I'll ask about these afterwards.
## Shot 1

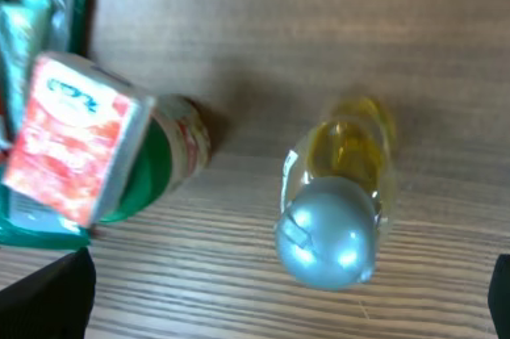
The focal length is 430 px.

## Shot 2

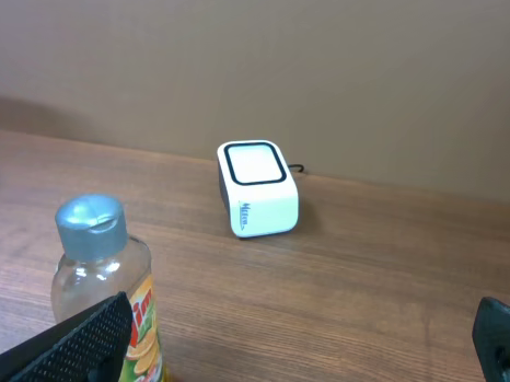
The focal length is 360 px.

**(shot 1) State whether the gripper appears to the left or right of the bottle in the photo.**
left

